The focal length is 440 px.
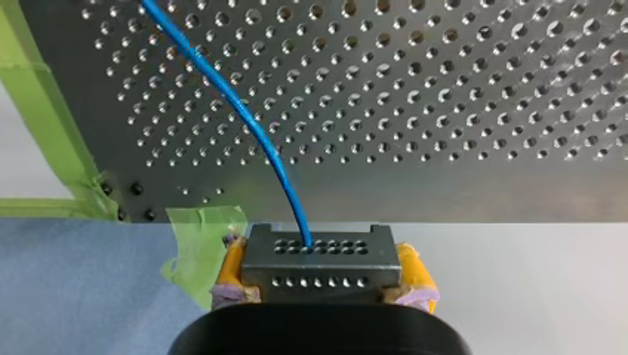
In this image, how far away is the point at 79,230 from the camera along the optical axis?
20.88 inches

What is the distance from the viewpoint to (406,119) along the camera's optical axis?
31.3 centimetres

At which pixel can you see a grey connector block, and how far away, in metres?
(319, 258), 0.128 metres

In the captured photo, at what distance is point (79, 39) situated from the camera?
0.303 m

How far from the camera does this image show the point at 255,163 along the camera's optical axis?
13.93 inches

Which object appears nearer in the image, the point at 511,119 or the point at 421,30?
the point at 421,30

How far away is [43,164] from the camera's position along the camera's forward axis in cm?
38.5

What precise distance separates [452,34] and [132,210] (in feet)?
0.995

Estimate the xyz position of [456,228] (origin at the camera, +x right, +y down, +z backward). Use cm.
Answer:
(14.6, 4.0, -46.1)

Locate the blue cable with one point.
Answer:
[245, 111]

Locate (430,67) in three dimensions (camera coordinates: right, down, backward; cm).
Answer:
(7.3, -7.9, -28.7)

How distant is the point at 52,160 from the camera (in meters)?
0.378

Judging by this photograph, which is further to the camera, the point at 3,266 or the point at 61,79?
the point at 3,266

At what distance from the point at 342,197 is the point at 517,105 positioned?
5.71 inches

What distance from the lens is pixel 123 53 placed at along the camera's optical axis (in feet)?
1.006

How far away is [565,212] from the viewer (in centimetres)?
34.9

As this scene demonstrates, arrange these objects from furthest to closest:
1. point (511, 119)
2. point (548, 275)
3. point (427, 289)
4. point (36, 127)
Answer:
point (548, 275)
point (36, 127)
point (511, 119)
point (427, 289)

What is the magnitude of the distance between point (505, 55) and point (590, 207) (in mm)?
150

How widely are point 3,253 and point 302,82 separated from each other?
1.493 feet
